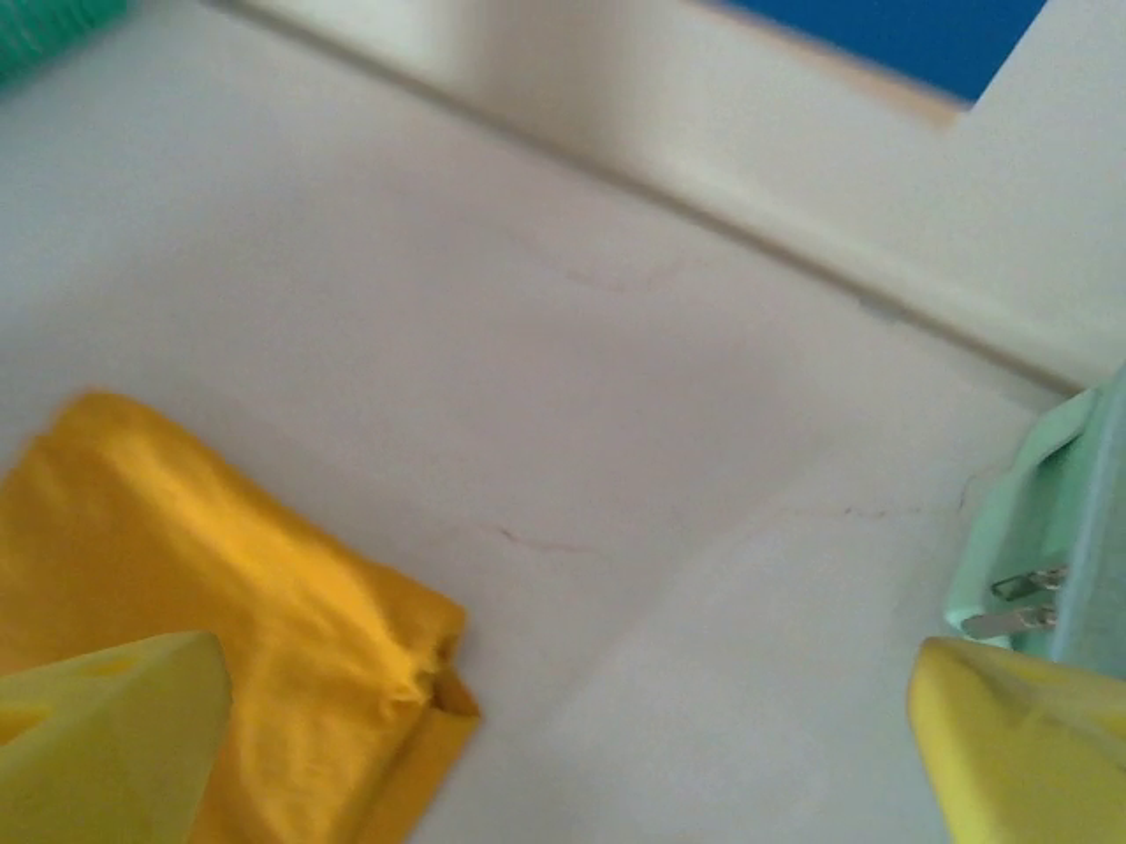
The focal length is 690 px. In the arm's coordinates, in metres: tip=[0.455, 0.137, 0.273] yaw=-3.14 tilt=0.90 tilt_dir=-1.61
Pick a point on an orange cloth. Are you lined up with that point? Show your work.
Orange cloth: at (134, 537)
Where the gripper would land if it went straight down: (535, 720)
Error right in the image ≈ -0.211 m
Error up in the image ≈ 0.083 m
Image right, in the arm's axes = (cos(yaw), sin(yaw)) = (cos(-3.14), sin(-3.14)) = (-1.000, -0.002)
Image up, in the arm's axes = (-sin(yaw), cos(yaw)) = (0.002, -1.000)
Move = error right × image right + error up × image up = -0.211 × (-1.000, -0.002) + 0.083 × (0.002, -1.000) = (0.211, -0.083) m
New position = tip + move = (0.455, 0.137) + (0.211, -0.083) = (0.666, 0.054) m
Distance to move = √(0.211² + (-0.083)²) = 0.227 m
Lined up (within 0.02 m)? 0.227 ≥ 0.02, so no
